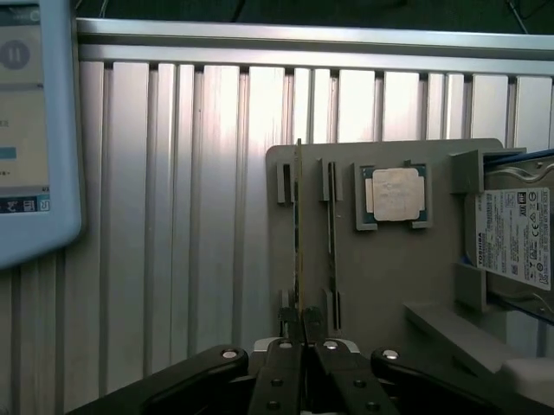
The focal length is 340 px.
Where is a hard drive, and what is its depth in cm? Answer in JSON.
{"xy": [515, 238], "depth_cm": 22.8}
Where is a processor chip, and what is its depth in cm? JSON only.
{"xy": [394, 194], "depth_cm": 28.1}
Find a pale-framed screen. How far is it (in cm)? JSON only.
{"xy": [35, 130], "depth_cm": 26.7}
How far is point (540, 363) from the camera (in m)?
0.168
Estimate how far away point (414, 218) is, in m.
0.282
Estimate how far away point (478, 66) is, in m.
0.302
